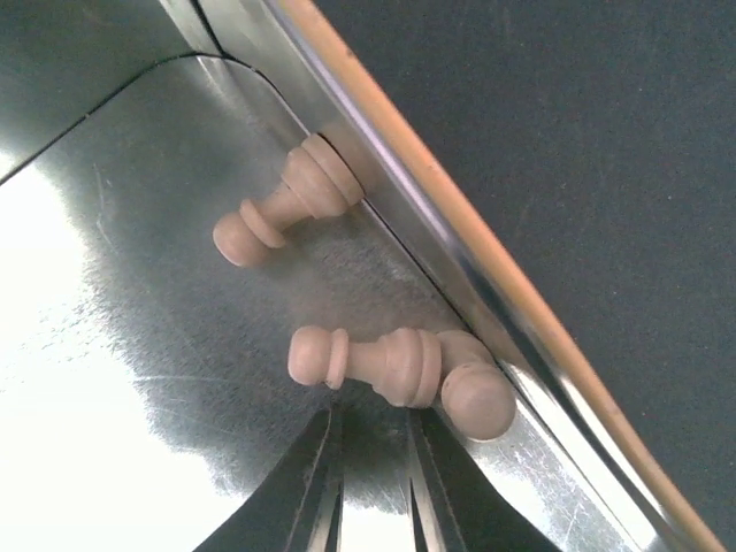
[request] From where this photo was taken, how far away is point (29,142) (centimetres)?
[reply] In camera coordinates, point (29,142) has a depth of 8.9 centimetres.
[request] What distance is point (485,198) from the camera at (centimetres)?
[reply] The camera sees point (485,198) at a depth of 10.0 centimetres.
[request] What is the depth value of point (465,152) (centimetres)?
[reply] From the viewpoint of this photo, point (465,152) is 9.8 centimetres away.
[request] Work out how far point (133,524) is from the camera's viewpoint. (Unit: centimetres)
[reply] The range from the camera to point (133,524) is 9.6 centimetres.
[request] what is distance of point (666,33) to the camera
(Unit: centimetres)
[reply] Seen from the camera, point (666,33) lies at a depth of 10.1 centimetres.
[request] Can you tell how far point (251,110) is from the camera (centimetres)?
[reply] Point (251,110) appears at a camera distance of 9.2 centimetres.
[request] How far away from the viewer does point (559,493) sit (centimetres)?
[reply] Seen from the camera, point (559,493) lies at a depth of 10.1 centimetres.
